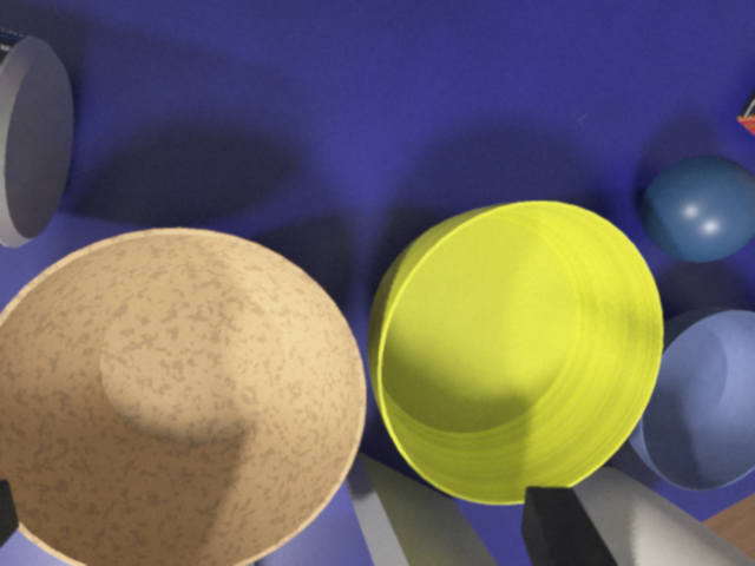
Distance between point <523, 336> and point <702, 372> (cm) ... 12.9
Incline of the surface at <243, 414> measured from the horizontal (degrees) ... 0
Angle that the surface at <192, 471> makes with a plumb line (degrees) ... 36
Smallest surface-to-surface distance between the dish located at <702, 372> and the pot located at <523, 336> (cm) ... 2.0
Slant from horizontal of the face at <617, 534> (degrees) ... 88
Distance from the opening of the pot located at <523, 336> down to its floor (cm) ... 5.3
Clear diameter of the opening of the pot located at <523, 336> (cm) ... 13.5
